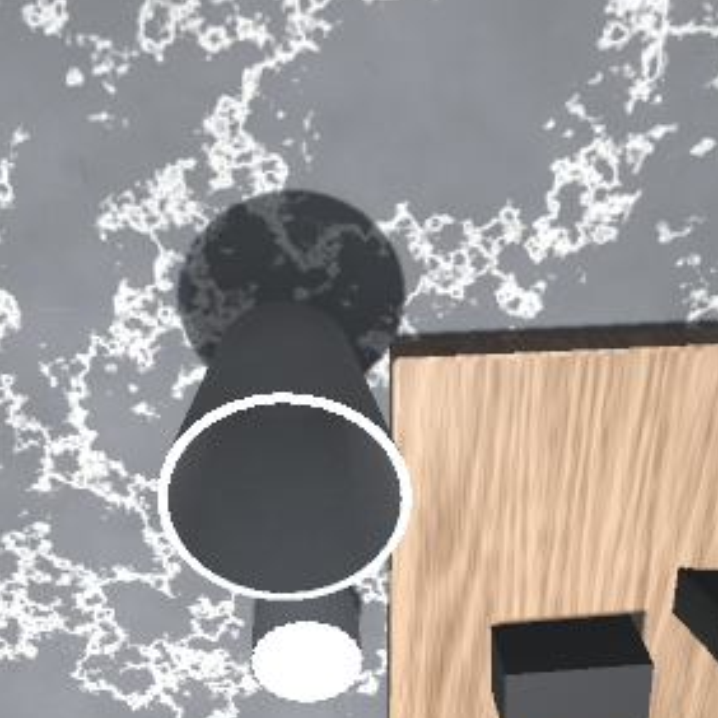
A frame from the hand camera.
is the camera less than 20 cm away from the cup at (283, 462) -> No
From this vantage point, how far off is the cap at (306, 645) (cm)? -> 38.5
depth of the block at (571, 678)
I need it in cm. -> 40.1
